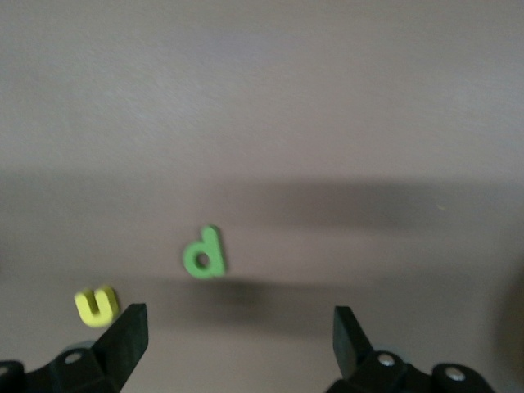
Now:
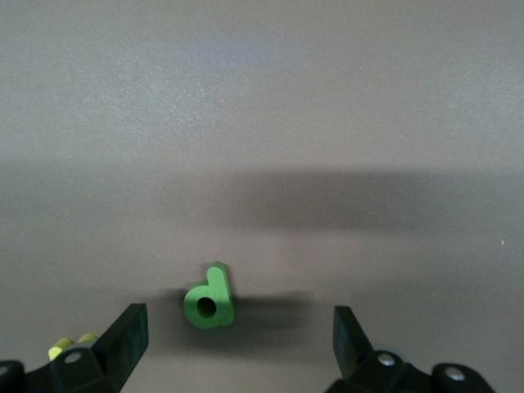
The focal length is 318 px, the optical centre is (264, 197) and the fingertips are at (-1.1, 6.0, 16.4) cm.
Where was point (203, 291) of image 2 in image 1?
[198, 247]
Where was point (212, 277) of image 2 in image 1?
[206, 235]
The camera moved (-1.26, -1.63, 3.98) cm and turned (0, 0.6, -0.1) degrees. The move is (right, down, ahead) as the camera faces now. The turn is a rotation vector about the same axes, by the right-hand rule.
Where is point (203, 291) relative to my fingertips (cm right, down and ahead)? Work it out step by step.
Match in image 1: (198, 247)
Lens distortion: small
With the camera's turn undone = (198, 247) rotated by (0, -0.6, 0.1) degrees = (194, 247)
Shift in y = 247 - 291 = -44 px
Pixels from centre = 247 - 197 = 50 px
Depth = (focal length * move down - pixels from centre * move ahead) / shift = (318 * (-1.63) - 50 * 3.98) / (-44) = (-518.34 - 199) / (-44) = -717.34 / (-44) = 16.3 cm
Right of the camera = (x - centre x) * depth / focal length = (203 - 264) * 16.3 / 318 = -3.1 cm
Down from the camera = (y - centre y) * depth / focal length = (291 - 197) * 16.3 / 318 = 4.8 cm
Offset = (right, down, depth) - fingertips = (-3.1, 4.8, 16.3) - (-1.1, 6.0, 16.4) = (-2.0, -1.2, -0.1) cm
Between the fingers? maybe
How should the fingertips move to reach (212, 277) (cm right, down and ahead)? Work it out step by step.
Match in image 1: (206, 235)
Lens distortion: small
With the camera's turn undone = (206, 235) rotated by (0, -0.6, 0.1) degrees = (202, 235)
Shift in y = 235 - 277 = -42 px
Pixels from centre = 235 - 197 = 38 px
Depth = (focal length * move down - pixels from centre * move ahead) / shift = (318 * (-1.63) - 38 * 3.98) / (-42) = (-518.34 - 151.24) / (-42) = -669.58 / (-42) = 15.9 cm
Right of the camera = (x - centre x) * depth / focal length = (212 - 264) * 15.9 / 318 = -2.6 cm
Down from the camera = (y - centre y) * depth / focal length = (277 - 197) * 15.9 / 318 = 4.0 cm
Offset = (right, down, depth) - fingertips = (-2.6, 4.0, 15.9) - (-1.1, 6.0, 16.4) = (-1.5, -2.0, -0.5) cm
Between the fingers? no
